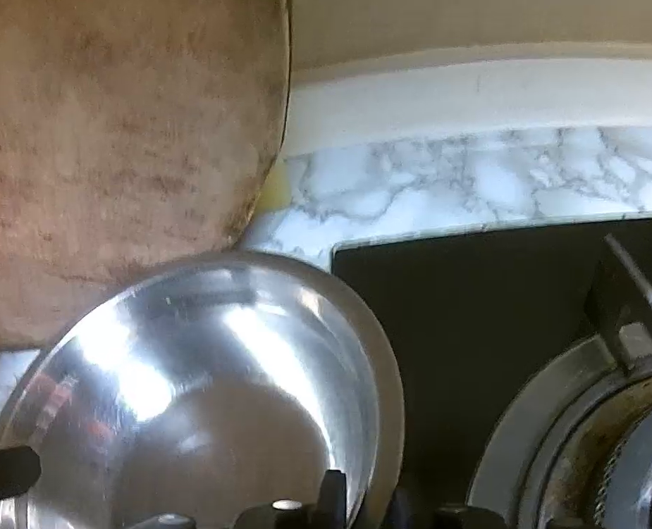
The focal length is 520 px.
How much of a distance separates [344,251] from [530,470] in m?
0.154

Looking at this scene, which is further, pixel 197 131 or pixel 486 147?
pixel 486 147

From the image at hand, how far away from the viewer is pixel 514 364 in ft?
0.742

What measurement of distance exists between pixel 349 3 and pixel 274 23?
144 millimetres

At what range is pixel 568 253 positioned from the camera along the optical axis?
0.254 m

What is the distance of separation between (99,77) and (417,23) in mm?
192

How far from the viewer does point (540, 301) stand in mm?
242

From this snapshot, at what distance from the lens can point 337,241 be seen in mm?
303

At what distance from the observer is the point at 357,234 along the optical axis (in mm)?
302

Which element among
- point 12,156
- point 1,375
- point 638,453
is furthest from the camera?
point 1,375

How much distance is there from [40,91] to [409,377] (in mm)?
198

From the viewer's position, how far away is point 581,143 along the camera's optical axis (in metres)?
0.310

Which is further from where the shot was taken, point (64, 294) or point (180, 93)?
point (64, 294)

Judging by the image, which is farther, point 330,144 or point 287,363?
point 330,144

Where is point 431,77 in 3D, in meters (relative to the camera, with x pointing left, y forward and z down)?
(-0.063, 0.309, -0.118)

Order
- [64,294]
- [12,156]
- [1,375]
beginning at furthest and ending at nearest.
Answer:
1. [1,375]
2. [64,294]
3. [12,156]

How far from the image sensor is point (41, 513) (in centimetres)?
18.0

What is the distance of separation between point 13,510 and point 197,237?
0.141 m

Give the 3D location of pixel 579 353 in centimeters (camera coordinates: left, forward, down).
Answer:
(-11.5, 21.6, 3.8)

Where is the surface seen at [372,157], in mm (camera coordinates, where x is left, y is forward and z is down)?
(-29, 337, -70)

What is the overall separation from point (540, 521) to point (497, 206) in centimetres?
17.9

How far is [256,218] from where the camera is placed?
0.329 metres

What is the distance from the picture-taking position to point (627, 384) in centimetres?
19.3
